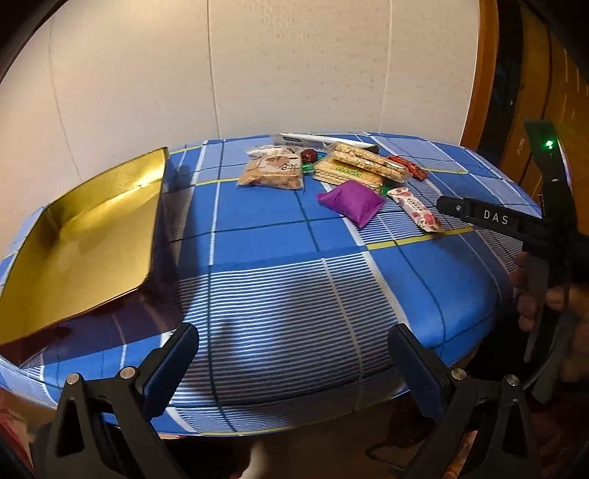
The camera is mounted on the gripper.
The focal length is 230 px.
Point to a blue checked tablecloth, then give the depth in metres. x=279, y=294, 0.167 meters
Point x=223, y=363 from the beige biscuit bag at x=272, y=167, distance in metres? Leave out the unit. 0.227
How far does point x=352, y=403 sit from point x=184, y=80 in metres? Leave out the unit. 0.563
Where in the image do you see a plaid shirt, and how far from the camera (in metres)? No plaid shirt visible.
